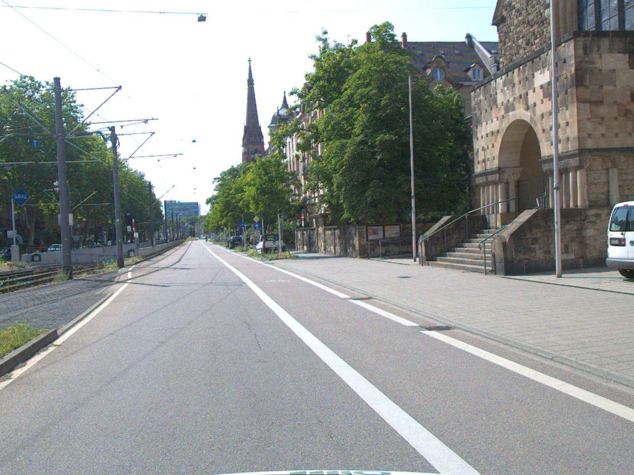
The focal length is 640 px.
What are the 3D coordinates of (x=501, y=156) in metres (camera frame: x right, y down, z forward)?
(7.03, -2.94, 24.47)

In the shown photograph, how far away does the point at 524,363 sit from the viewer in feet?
25.6

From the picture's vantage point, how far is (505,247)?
19.0 metres

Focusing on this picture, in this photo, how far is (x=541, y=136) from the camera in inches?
845

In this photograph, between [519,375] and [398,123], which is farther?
[398,123]

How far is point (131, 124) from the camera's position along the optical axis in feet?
81.4

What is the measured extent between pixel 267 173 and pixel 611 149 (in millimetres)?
24112

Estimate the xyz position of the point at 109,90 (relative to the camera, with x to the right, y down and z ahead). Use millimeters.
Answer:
(-8185, -5541, 25017)

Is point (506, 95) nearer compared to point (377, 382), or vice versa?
point (377, 382)

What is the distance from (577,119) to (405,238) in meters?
13.0

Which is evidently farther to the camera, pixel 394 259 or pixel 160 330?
pixel 394 259

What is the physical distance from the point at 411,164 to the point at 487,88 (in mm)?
8918

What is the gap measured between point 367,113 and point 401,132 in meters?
2.06

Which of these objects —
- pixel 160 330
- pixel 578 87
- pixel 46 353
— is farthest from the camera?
pixel 578 87

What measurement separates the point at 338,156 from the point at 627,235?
20.0 m

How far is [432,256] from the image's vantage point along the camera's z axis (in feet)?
83.1

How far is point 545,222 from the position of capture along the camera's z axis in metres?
19.2

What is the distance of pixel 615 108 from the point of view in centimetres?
1962

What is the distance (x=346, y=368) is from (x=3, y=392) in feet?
12.2

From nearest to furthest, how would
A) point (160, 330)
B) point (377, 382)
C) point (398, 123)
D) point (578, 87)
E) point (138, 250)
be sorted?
1. point (377, 382)
2. point (160, 330)
3. point (578, 87)
4. point (398, 123)
5. point (138, 250)

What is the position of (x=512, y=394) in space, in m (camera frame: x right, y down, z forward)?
(1.92, 1.47, 6.29)

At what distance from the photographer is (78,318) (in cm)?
1218

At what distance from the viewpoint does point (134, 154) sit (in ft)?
117
